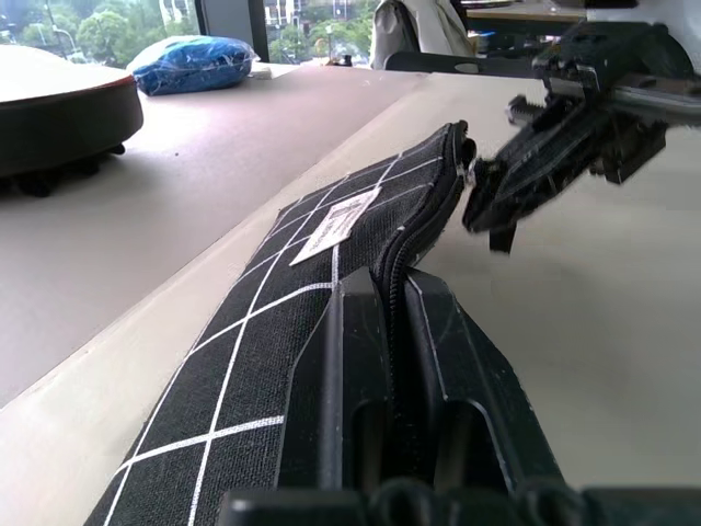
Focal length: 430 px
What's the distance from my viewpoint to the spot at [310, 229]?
18.0 cm

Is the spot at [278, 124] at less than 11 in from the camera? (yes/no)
No

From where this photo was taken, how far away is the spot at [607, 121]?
17.2 cm

